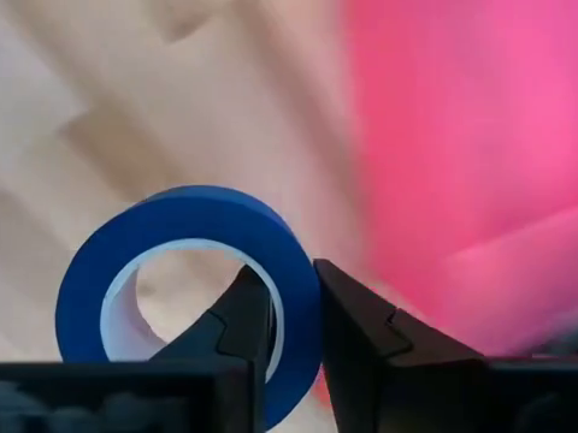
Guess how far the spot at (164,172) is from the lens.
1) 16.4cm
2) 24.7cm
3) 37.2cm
1
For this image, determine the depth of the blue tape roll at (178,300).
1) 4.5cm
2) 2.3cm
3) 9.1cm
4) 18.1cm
4
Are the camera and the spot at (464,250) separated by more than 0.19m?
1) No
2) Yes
2
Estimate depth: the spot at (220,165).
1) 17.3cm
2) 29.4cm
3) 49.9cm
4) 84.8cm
1
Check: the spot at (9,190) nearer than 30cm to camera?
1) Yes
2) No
1
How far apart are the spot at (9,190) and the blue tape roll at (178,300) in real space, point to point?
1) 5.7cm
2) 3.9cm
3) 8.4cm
3
